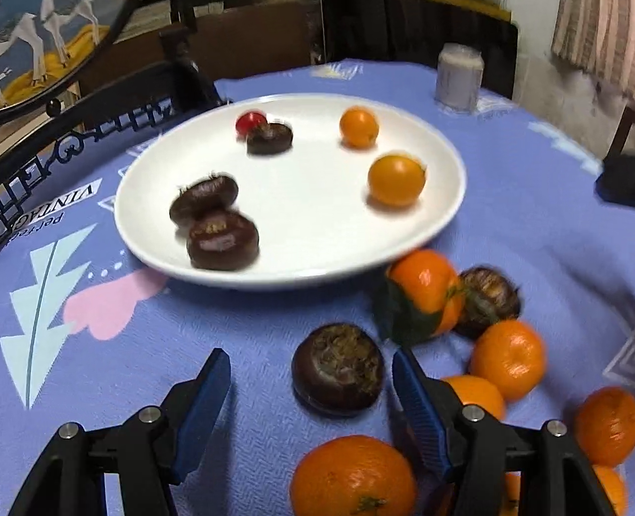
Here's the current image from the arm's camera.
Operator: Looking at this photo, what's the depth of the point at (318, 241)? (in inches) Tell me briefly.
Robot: Somewhere near 7.3in.
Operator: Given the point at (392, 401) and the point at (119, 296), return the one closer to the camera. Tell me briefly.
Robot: Looks like the point at (392, 401).
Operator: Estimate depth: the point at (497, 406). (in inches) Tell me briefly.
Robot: It's 3.7in away.
